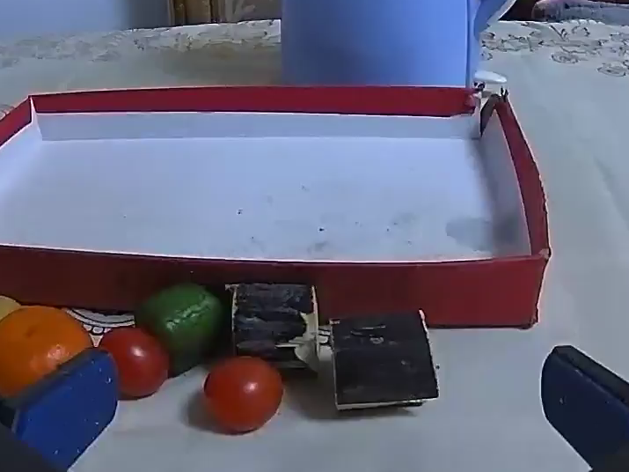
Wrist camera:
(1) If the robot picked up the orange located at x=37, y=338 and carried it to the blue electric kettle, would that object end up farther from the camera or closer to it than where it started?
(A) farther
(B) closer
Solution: A
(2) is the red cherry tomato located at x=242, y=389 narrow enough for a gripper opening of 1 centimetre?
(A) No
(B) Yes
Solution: A
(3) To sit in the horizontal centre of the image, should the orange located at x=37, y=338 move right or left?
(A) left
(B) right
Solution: B
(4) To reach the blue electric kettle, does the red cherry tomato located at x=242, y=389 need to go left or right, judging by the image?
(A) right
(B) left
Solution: A
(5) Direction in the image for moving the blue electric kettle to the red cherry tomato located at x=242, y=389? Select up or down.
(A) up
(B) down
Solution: B
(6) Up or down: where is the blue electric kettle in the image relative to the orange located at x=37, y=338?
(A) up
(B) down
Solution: A
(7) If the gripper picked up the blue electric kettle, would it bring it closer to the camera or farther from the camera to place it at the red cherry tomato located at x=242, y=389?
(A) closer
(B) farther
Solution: A
